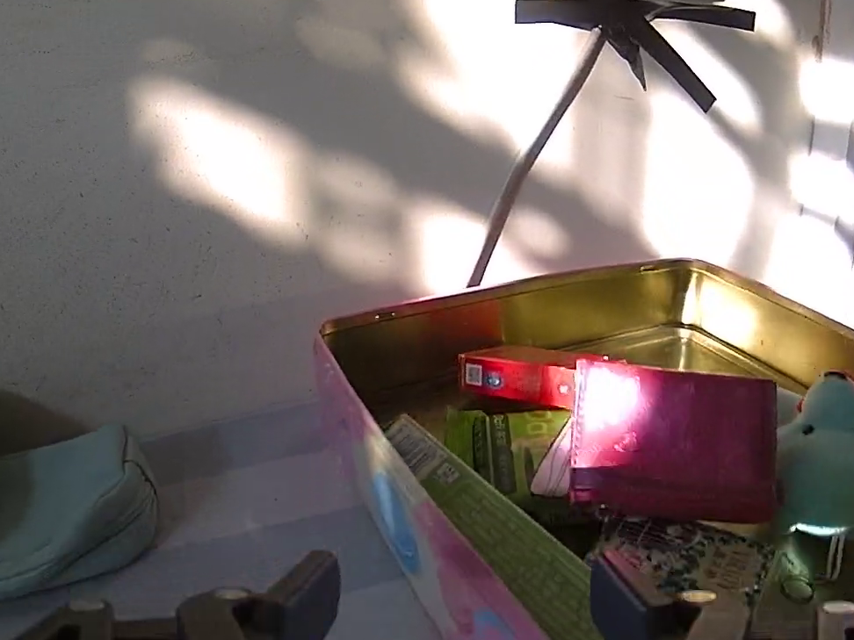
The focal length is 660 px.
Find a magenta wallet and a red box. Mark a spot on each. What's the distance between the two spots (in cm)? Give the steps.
Magenta wallet: pixel (681, 446), depth: about 28.6 cm
Red box: pixel (514, 380), depth: about 38.4 cm
Offset across the image: about 7.7 cm
Depth offset = 38.4 - 28.6 = 9.8 cm
Straight-line distance = sqrt(offset across the image^2 + depth offset^2) = sqrt(7.7^2 + 9.8^2) = 12.5 cm
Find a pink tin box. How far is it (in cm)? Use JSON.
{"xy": [470, 604], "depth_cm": 21.1}
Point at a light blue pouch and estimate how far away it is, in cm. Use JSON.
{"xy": [39, 525], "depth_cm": 27.8}
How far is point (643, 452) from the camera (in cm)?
28.7
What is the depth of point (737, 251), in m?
0.560
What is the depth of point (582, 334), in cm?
47.3
